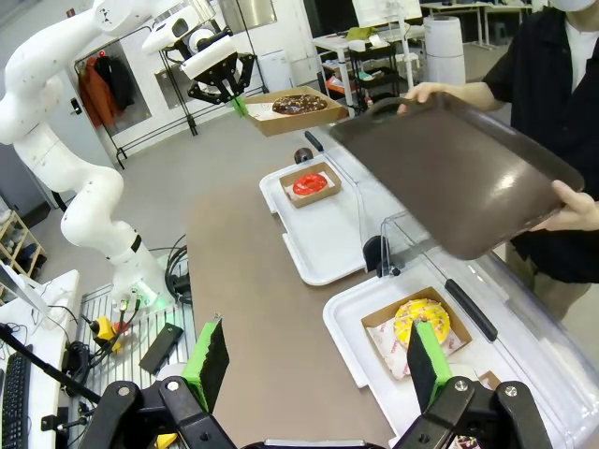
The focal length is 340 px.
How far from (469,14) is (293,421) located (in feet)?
18.101

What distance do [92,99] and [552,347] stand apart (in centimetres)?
410.2

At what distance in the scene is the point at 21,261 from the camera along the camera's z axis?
225.1 centimetres

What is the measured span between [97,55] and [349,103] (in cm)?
276.5

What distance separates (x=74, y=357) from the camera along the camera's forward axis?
0.798 metres

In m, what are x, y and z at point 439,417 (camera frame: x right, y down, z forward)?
(0.038, 0.051, 0.079)

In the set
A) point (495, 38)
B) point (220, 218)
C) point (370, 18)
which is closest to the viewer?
point (220, 218)

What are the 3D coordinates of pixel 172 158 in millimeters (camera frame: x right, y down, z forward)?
(-1305, -740, 3280)

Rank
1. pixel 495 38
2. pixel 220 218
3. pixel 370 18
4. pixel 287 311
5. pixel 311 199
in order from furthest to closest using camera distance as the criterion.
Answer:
1. pixel 495 38
2. pixel 370 18
3. pixel 220 218
4. pixel 311 199
5. pixel 287 311

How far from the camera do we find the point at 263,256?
778mm

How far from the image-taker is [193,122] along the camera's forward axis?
367.3cm

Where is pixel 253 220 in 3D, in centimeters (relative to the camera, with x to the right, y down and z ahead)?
(-12.4, -2.8, 88.7)

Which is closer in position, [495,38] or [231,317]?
[231,317]

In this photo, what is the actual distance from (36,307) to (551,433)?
1191 millimetres

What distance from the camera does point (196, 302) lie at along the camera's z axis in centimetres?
72.2

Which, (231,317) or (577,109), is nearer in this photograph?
(577,109)

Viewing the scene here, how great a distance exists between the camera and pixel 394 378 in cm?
49.3

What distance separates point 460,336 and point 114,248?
826 mm

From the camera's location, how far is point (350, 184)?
872mm

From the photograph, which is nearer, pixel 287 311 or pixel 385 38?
pixel 287 311

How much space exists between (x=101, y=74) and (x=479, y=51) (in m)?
4.937

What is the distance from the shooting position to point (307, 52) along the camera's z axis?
384.6 cm

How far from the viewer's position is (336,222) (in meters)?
0.794
